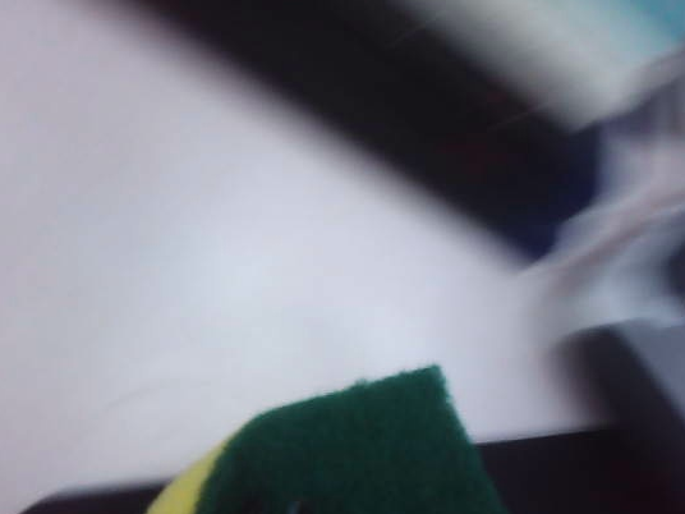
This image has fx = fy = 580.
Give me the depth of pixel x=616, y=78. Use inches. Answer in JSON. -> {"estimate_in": 9}
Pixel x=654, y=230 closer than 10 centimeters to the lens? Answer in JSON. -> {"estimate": false}
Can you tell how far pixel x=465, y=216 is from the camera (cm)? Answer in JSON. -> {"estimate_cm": 24}
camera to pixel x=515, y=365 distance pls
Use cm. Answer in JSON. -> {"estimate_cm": 24}
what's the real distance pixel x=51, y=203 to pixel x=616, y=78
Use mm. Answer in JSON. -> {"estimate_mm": 196}
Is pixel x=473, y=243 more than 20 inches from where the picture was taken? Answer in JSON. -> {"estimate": false}
